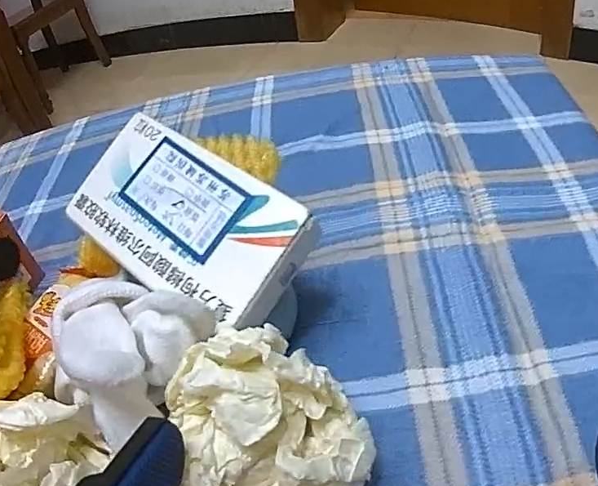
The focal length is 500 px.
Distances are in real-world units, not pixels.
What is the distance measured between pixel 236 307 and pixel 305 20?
182.8 cm

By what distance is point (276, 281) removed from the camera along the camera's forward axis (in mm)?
157

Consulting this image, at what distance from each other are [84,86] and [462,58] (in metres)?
2.104

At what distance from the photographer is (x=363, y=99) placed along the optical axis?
30.2 cm

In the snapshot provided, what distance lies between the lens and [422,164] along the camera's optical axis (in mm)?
241

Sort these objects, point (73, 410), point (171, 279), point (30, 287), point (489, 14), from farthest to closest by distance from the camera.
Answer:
point (489, 14) > point (30, 287) > point (171, 279) > point (73, 410)

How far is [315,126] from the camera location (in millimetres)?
289

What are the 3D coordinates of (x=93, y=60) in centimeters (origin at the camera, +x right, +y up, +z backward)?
(-105.6, 90.7, -225.2)

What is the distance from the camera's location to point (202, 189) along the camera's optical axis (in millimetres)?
168

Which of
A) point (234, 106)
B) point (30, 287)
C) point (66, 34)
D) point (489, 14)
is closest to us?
point (30, 287)

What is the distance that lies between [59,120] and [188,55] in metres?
0.592

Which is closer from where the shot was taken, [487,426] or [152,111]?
[487,426]

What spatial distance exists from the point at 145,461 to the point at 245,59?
1872 millimetres

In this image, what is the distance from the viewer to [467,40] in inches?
63.93

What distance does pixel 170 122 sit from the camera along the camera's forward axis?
0.331m

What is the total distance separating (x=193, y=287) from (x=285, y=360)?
0.048m

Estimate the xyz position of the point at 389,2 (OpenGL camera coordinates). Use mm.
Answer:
(333, 985, -1858)

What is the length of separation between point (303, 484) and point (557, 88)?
0.919ft

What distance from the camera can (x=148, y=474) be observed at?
0.304 feet

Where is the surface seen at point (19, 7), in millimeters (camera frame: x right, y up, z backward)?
(-1475, 1194, -2065)

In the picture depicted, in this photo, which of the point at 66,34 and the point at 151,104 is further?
the point at 66,34

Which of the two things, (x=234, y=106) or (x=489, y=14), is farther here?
(x=489, y=14)

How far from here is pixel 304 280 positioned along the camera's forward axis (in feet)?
0.666
